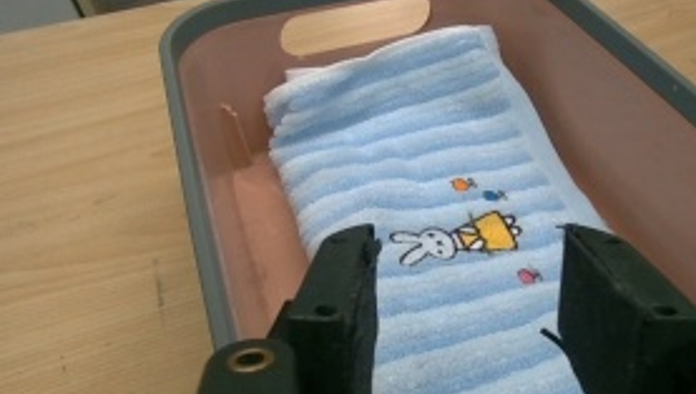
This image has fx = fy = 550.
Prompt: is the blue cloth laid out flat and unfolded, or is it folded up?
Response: it's folded up.

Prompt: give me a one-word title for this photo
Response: towel

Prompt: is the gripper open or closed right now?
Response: the gripper is open, with a clear gap between its two jaws.

Prompt: Need to know the nearer one: the towel @ (451, 264) or pixel (521, 104).
Response: the towel @ (451, 264)

